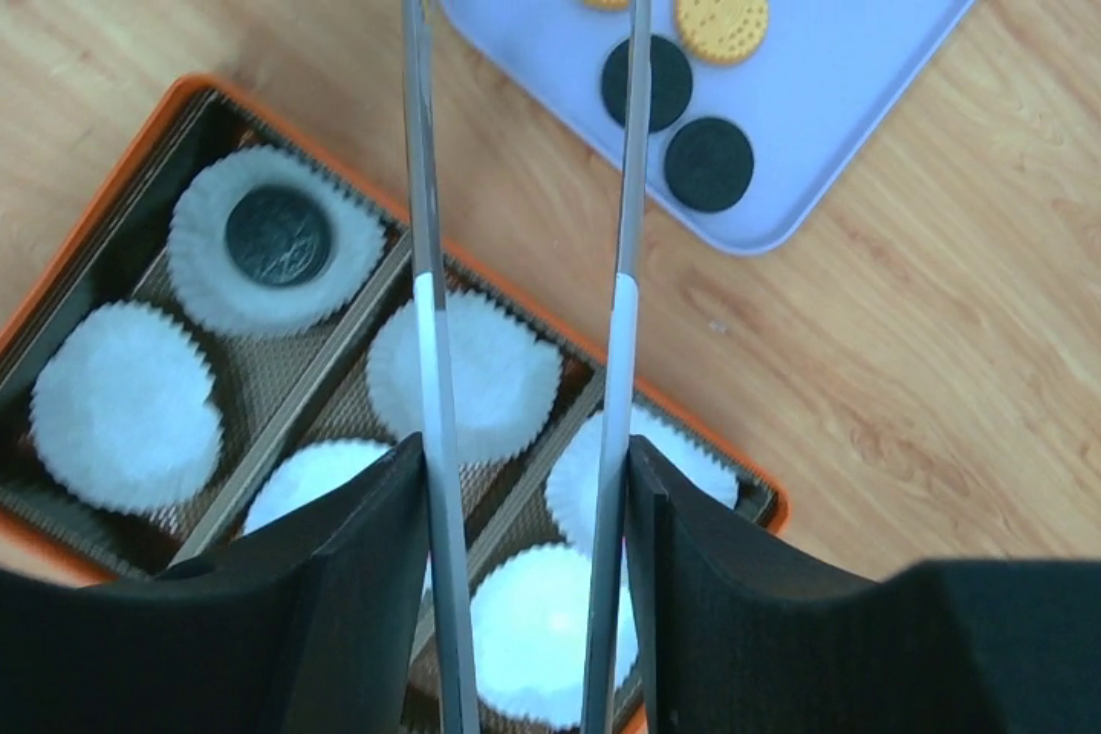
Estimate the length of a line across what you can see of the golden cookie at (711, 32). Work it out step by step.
Physical size ≈ 4.4 cm
Endpoints: (679, 32), (765, 32)
Size in the image = 765 − 679 = 86 px
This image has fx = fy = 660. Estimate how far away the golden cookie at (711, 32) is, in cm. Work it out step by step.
Depth = focal length × physical size / size in the image = 660 × 4.4 / 86 = 33.8 cm
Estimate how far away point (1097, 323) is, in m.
0.376
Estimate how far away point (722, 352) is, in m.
0.350
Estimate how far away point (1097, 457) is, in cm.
38.3
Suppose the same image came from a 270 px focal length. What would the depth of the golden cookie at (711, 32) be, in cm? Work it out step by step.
Depth = focal length × physical size / size in the image = 270 × 4.4 / 86 = 13.8 cm
